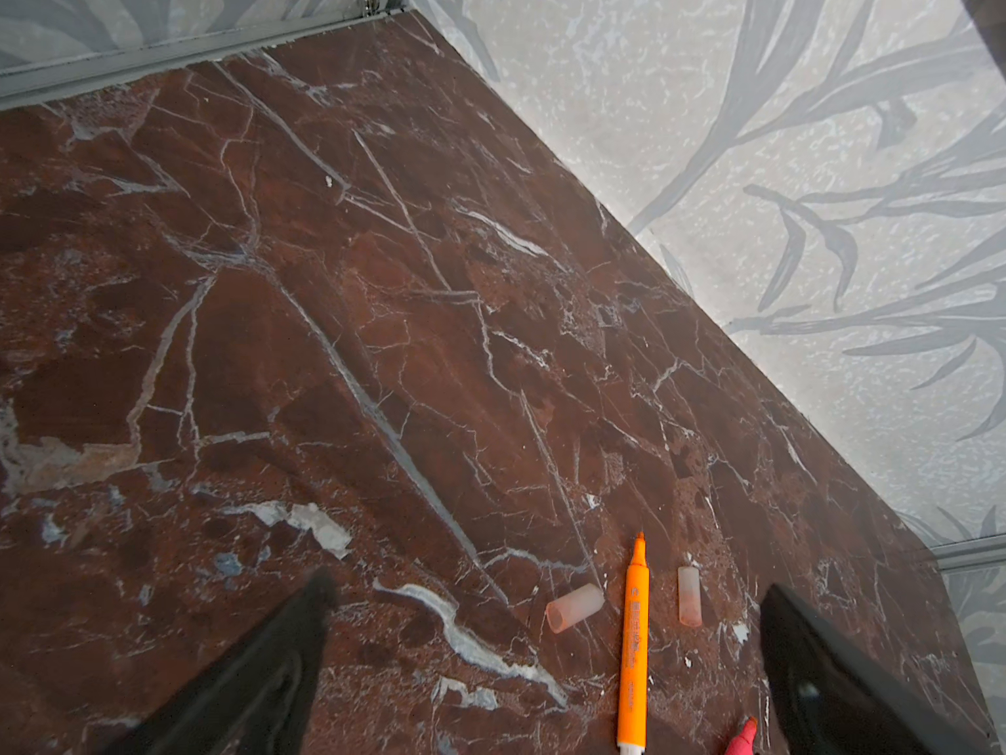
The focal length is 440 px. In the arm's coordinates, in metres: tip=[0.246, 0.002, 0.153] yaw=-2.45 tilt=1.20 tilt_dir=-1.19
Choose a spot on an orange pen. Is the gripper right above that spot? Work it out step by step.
Orange pen: pixel (634, 642)
Where the gripper would land: (325, 661)
Offset right in the image ≈ 0.180 m
Offset up in the image ≈ 0.014 m
Image right, in the arm's axes = (cos(yaw), sin(yaw)) = (cos(-2.45), sin(-2.45)) = (-0.770, -0.638)
Image up, in the arm's axes = (-sin(yaw), cos(yaw)) = (0.638, -0.770)
Move = offset right × image right + offset up × image up = 0.180 × (-0.770, -0.638) + 0.014 × (0.638, -0.770) = (-0.130, -0.126) m
New position = tip + move = (0.246, 0.002) + (-0.130, -0.126) = (0.116, -0.124) m
Distance to move = √((-0.130)² + (-0.126)²) = 0.181 m
Lined up (within 0.02 m)? 0.181 ≥ 0.02, so no
